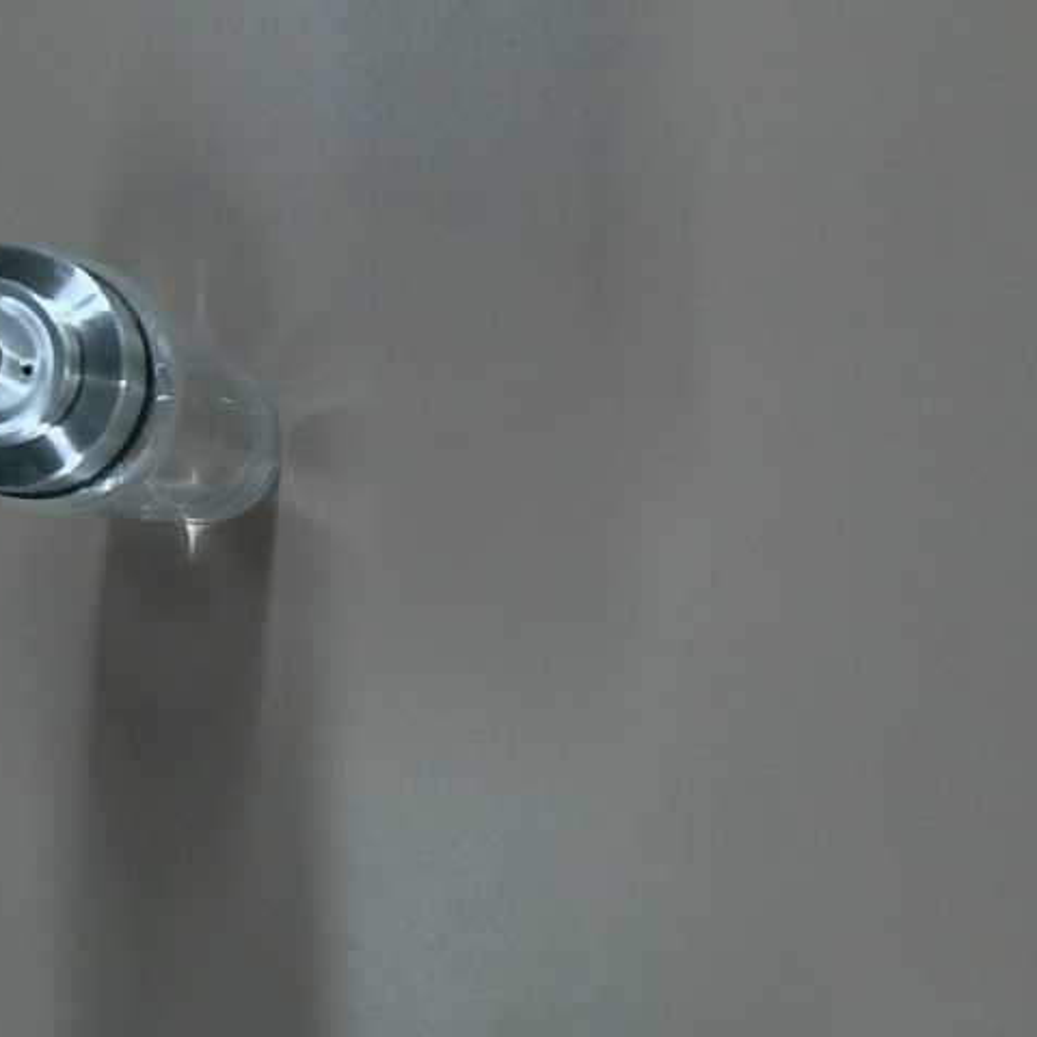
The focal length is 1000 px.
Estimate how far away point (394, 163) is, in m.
0.367
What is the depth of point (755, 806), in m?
0.360
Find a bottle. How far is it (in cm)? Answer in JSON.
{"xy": [44, 379], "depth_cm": 19.9}
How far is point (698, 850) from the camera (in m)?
0.361
